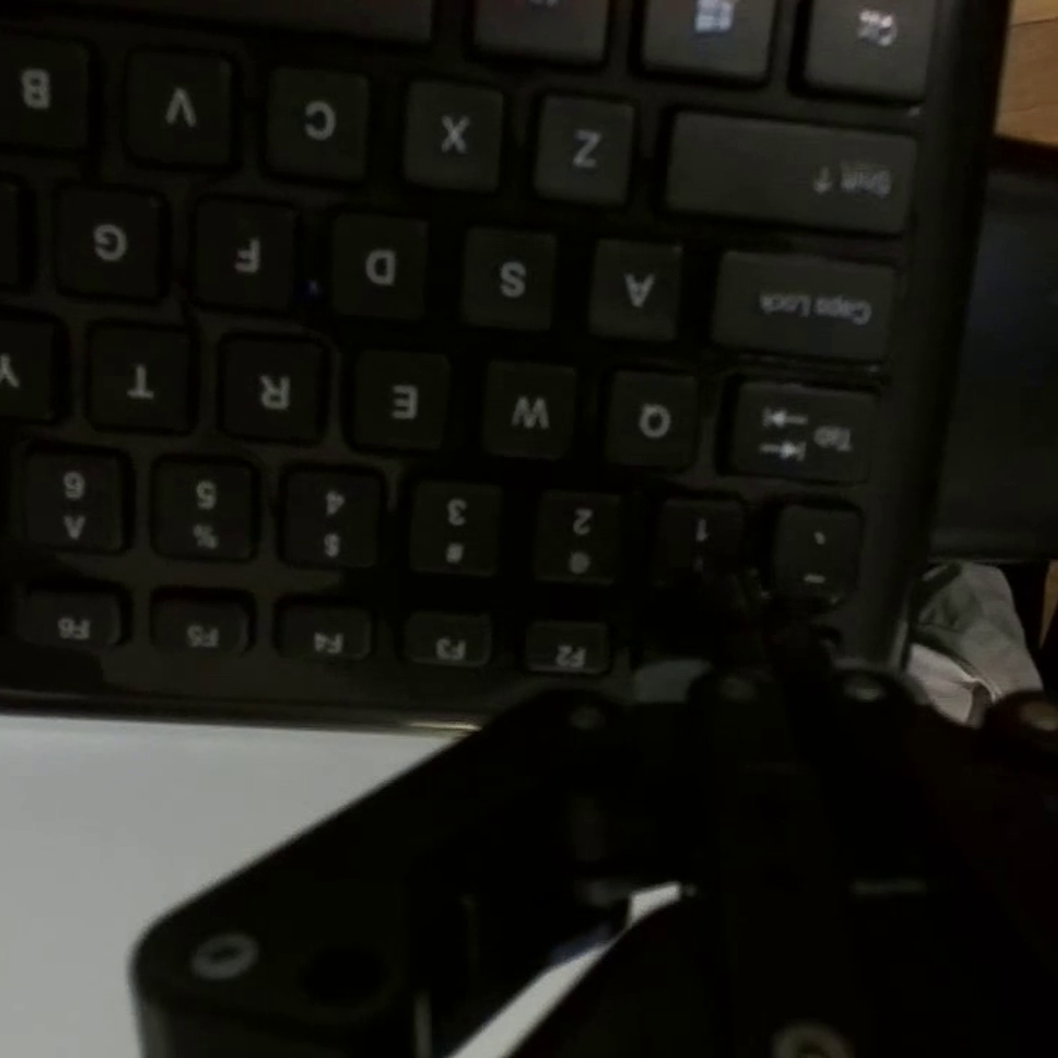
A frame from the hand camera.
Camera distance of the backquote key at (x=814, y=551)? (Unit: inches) 6.7 inches.
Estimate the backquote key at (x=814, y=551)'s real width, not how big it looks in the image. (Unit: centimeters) 1.4 centimeters.
